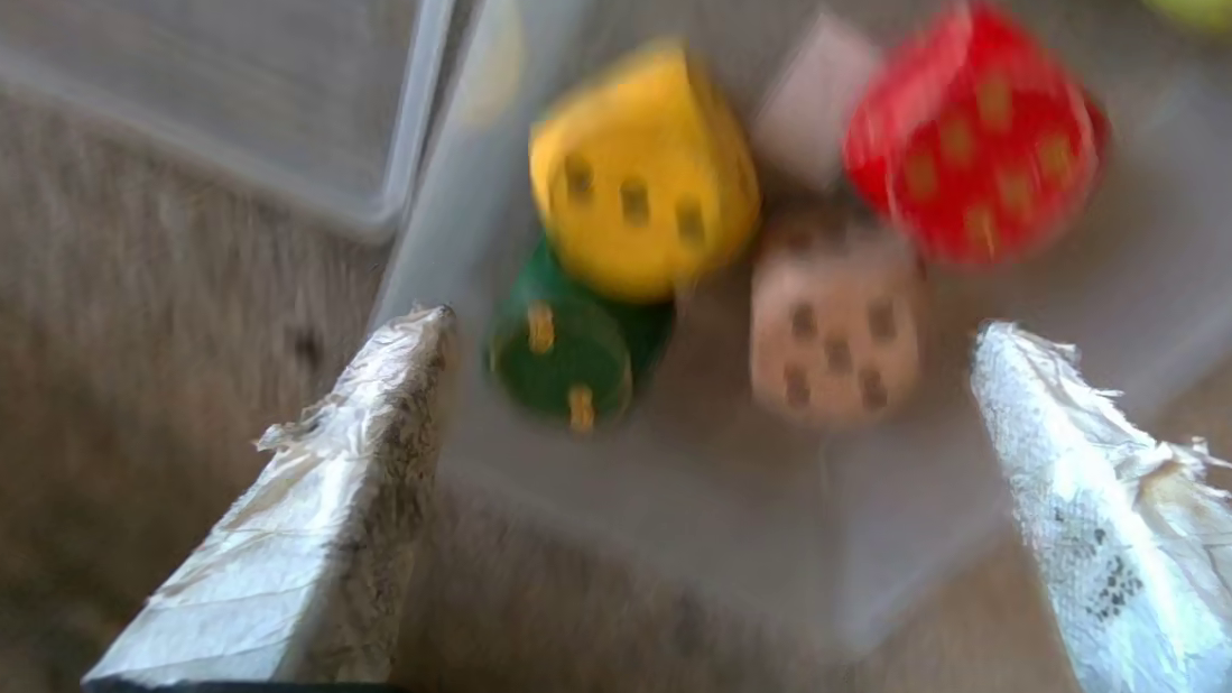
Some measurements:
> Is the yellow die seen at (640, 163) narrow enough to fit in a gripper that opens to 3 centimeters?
No.
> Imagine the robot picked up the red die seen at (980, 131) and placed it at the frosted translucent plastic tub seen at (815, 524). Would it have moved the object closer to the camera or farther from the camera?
Farther.
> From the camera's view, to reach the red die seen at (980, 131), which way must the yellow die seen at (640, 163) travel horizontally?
Right.
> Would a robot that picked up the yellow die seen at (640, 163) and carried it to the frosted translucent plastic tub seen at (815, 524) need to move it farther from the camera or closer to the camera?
Farther.
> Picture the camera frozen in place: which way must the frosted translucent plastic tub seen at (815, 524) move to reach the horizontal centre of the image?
Left.
